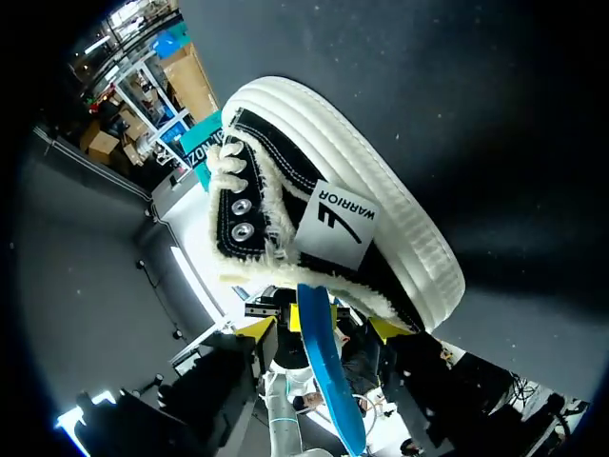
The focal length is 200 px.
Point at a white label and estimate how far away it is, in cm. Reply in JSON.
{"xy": [335, 232], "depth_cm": 10.2}
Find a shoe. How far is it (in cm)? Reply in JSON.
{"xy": [288, 140], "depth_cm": 10.9}
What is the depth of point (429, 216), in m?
0.10
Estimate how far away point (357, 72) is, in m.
0.07
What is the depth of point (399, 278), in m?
0.10
